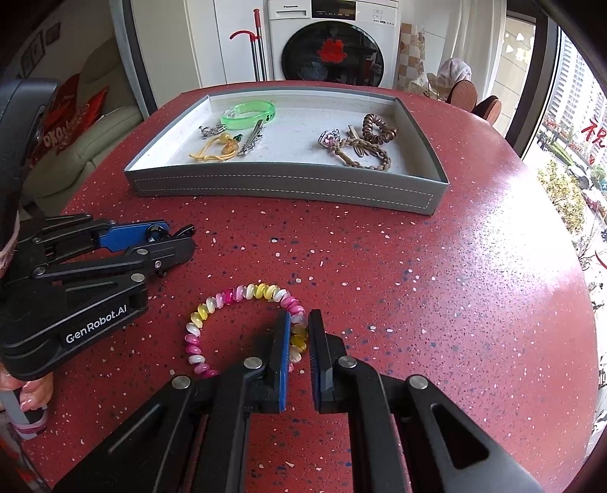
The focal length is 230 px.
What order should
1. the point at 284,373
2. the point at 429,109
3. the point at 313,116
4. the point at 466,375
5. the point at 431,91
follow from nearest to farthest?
the point at 284,373, the point at 466,375, the point at 313,116, the point at 429,109, the point at 431,91

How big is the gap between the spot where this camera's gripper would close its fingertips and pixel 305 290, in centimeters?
2.2

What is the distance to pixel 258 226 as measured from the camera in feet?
0.56

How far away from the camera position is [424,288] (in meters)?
0.14

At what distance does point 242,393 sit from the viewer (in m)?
0.06

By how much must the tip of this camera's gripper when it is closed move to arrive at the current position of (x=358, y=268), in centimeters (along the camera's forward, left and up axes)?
(2.1, -3.9, 3.0)

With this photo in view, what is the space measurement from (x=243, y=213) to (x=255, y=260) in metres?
0.05

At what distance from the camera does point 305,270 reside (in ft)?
0.49

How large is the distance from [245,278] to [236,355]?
5.0 centimetres

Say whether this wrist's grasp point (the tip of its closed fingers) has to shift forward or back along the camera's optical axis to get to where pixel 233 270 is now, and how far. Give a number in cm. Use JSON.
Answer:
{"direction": "forward", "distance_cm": 2.2}

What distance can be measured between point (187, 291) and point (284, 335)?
3.38 inches

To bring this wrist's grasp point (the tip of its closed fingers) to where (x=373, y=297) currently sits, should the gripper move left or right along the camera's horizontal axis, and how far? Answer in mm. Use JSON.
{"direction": "right", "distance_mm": 46}

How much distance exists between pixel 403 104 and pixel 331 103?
0.346 feet

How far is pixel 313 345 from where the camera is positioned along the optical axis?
3.42 inches

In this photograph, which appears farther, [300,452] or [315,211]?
[315,211]

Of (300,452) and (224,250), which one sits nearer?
(300,452)

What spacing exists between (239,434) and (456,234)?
20.0cm

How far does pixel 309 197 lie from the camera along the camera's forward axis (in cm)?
18.0

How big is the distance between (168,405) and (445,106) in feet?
1.97

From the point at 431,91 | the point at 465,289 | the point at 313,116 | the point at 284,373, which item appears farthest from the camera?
the point at 431,91

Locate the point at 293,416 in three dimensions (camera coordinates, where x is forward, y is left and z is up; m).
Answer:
(0.103, 0.002, -0.083)

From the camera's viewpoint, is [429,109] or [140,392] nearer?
[140,392]

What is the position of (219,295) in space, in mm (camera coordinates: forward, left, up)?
(137, 48, -23)

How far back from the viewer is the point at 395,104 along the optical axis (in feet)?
0.84

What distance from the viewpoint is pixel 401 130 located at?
242mm

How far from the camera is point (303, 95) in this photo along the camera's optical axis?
277mm

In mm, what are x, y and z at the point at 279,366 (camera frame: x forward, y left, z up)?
(74, 6, -37)
